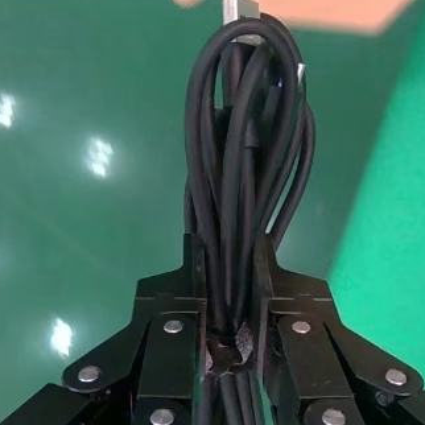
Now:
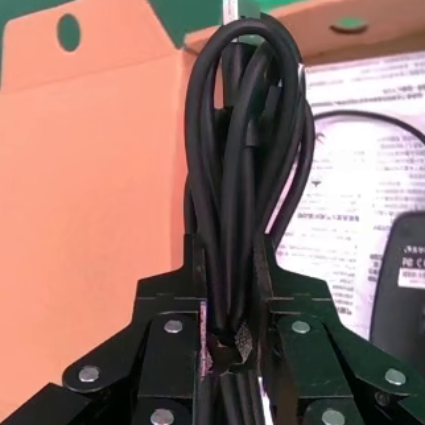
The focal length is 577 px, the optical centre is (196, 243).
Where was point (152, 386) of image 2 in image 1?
on the gripper
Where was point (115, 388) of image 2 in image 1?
on the gripper
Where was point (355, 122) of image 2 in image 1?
out of view
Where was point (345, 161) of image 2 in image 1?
out of view
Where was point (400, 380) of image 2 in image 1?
on the gripper
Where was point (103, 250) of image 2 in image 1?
out of view
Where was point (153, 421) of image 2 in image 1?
on the gripper
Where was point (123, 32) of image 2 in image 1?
out of view
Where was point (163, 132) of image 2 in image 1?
out of view
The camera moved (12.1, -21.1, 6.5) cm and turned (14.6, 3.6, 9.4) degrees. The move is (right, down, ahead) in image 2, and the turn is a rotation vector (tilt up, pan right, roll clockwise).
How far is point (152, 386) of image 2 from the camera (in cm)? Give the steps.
In image 1: it moves with the camera, so can't triangulate
Depth by eye ~ 10.4 cm
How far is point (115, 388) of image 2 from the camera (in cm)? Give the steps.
In image 1: it moves with the camera, so can't triangulate
Depth by eye ~ 10.8 cm
